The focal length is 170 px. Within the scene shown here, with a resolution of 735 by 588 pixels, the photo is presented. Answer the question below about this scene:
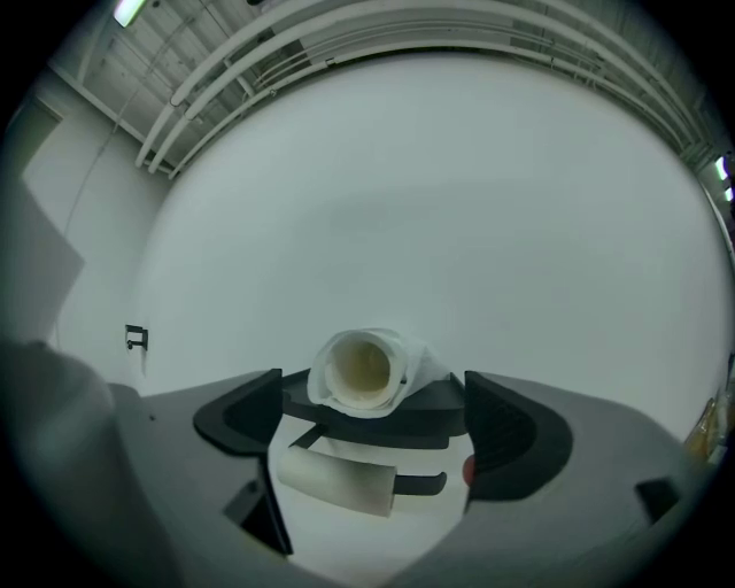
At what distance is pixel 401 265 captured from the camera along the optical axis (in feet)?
0.720

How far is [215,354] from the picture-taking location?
274 mm

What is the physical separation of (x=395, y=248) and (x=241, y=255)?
0.320m

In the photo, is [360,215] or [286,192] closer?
[360,215]

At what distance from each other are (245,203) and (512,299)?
1.939ft

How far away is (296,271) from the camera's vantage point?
0.860ft

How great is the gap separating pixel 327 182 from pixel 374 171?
0.094 meters

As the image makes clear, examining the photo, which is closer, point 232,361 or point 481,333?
point 481,333

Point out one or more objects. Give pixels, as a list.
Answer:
- pale cylinder [339,476]
- roll [369,371]
- shelf [427,415]

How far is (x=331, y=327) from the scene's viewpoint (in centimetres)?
22.3

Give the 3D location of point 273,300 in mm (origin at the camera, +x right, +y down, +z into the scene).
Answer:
(-154, 15, 261)

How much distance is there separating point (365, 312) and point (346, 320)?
28mm

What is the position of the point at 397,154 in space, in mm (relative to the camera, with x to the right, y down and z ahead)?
(56, -259, 277)

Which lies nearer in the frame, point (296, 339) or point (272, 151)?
point (296, 339)

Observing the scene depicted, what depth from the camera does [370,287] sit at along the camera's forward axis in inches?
8.78

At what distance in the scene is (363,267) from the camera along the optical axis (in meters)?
0.233

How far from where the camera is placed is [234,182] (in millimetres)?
447

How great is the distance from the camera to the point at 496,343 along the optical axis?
0.547ft
